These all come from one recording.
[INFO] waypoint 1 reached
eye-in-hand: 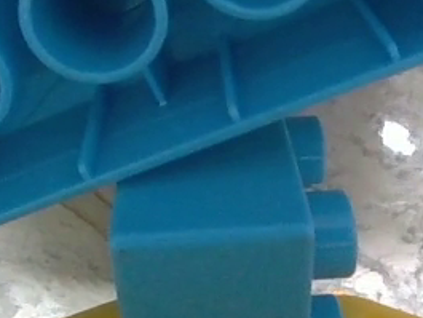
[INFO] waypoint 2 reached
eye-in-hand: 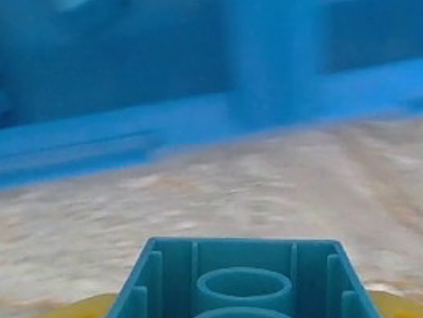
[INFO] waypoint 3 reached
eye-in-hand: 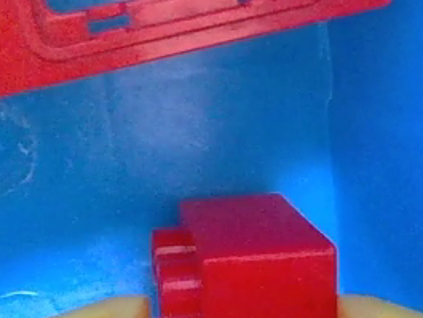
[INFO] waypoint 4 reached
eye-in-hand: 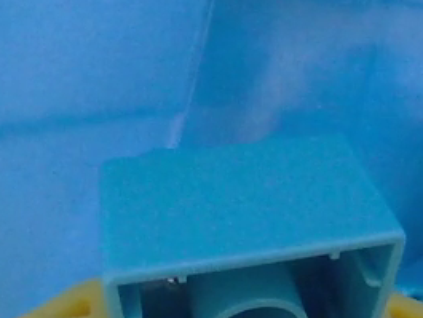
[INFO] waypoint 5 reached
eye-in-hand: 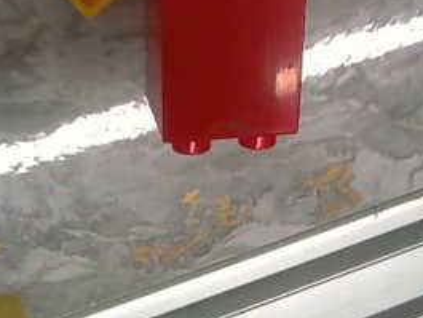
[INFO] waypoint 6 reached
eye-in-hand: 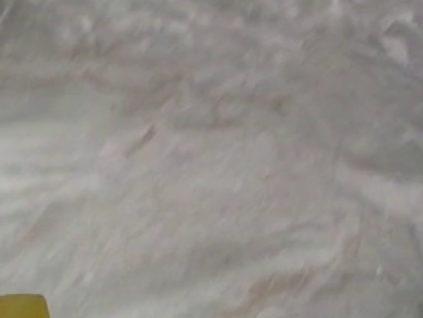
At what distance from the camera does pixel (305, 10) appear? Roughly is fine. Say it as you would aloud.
Forty-three centimetres.

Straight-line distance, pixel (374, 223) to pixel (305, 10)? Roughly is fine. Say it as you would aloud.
Sixteen centimetres.

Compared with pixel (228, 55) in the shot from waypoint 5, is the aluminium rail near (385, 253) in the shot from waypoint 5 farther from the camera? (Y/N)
Y.

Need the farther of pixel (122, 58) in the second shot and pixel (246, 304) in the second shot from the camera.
Pixel (122, 58) in the second shot.

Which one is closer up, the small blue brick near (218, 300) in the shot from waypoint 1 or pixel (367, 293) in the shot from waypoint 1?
The small blue brick near (218, 300) in the shot from waypoint 1.

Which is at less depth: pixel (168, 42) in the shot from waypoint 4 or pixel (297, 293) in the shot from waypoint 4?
Pixel (297, 293) in the shot from waypoint 4.

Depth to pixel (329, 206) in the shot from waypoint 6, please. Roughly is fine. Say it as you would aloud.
Forty-three centimetres.

